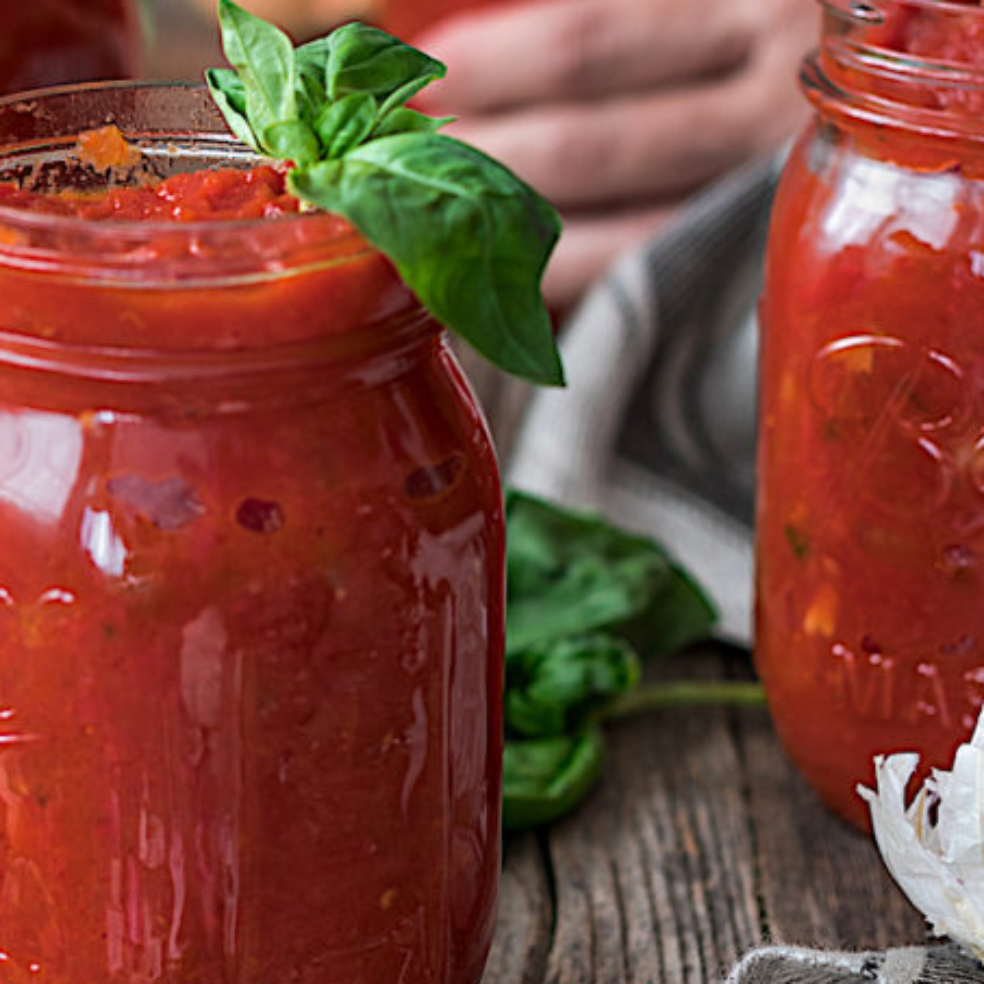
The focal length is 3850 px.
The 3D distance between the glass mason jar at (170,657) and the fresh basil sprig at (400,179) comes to 0.065 meters.
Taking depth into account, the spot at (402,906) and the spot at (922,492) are 0.113 meters apart.
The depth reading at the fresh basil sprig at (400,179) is 0.465 meters.
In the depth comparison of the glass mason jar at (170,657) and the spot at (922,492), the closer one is the glass mason jar at (170,657).
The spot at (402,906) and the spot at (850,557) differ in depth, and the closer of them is the spot at (402,906).
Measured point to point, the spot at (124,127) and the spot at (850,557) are 0.133 meters apart.
